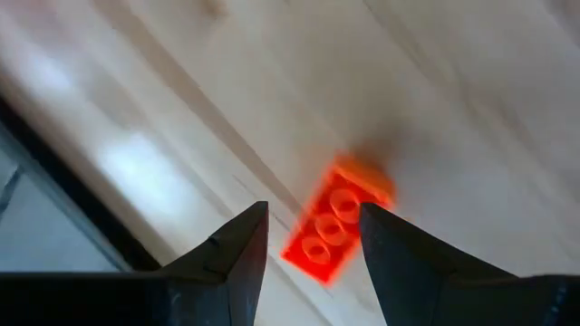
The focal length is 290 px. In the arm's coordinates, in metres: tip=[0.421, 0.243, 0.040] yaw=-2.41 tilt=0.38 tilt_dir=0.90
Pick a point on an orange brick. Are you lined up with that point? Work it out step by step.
Orange brick: at (337, 220)
Going straight down, the gripper lands at: (335, 188)
Gap right in the image ≈ 0.002 m
Gap up in the image ≈ -0.015 m
Image right, in the arm's axes = (cos(yaw), sin(yaw)) = (cos(-2.41), sin(-2.41)) = (-0.744, -0.668)
Image up, in the arm's axes = (-sin(yaw), cos(yaw)) = (0.668, -0.744)
Move = gap right × image right + gap up × image up = 0.002 × (-0.744, -0.668) + (-0.015) × (0.668, -0.744) = (-0.012, 0.010) m
Goal = tip + move = (0.421, 0.243) + (-0.012, 0.010) = (0.409, 0.253) m
Distance to move = √((-0.012)² + 0.010²) = 0.016 m
Lined up (within 0.02 m)? 0.016 < 0.02, so yes
